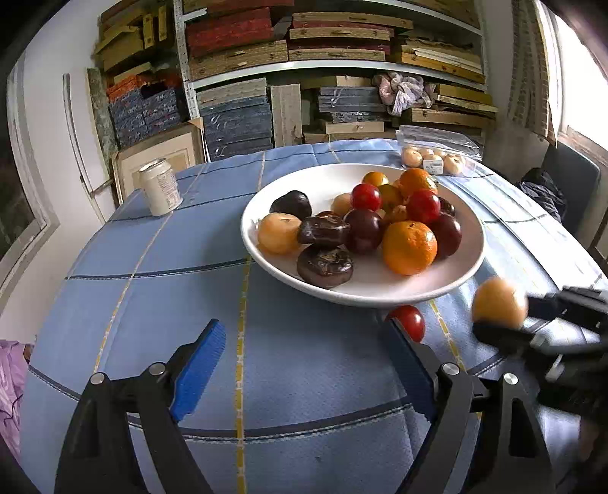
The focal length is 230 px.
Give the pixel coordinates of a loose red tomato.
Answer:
[409,321]

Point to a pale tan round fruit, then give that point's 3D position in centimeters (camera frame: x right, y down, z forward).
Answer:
(499, 301), at (11.9, 2.6, 10.5)

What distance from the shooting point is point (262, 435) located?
11.3 centimetres

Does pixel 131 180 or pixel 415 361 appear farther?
pixel 131 180

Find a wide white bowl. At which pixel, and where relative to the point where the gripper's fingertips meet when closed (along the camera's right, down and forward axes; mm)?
(262, 258), offset (-33, -35, 47)

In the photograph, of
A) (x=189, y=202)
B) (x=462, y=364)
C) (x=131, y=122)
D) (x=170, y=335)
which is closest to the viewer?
(x=462, y=364)

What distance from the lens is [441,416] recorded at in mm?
48

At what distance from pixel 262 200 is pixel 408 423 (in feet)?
0.849

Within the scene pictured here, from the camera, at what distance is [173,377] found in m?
0.067

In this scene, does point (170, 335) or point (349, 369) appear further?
point (170, 335)

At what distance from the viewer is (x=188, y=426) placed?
0.374ft

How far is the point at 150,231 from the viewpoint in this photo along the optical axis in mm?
310

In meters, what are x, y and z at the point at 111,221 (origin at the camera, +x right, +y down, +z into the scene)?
(-0.401, -0.077, 0.354)

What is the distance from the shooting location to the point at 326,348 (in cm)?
15.8

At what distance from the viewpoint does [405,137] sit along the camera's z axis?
0.405 m

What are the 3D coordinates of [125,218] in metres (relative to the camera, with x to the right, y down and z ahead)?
(-0.356, -0.080, 0.357)

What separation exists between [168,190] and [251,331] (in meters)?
0.297

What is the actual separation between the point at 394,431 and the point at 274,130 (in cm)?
137.5

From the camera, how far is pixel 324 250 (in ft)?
0.613

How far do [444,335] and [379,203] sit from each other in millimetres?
133
